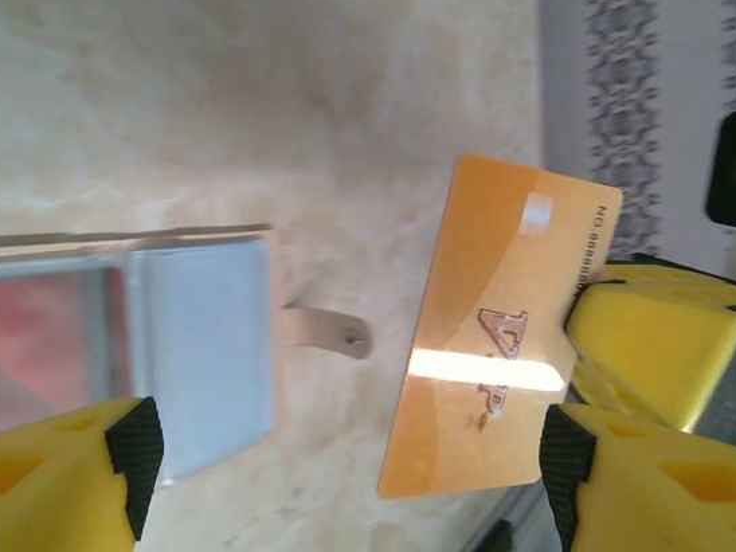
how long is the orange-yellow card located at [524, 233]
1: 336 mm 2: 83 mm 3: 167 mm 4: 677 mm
2
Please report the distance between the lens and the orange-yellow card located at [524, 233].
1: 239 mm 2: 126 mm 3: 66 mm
2
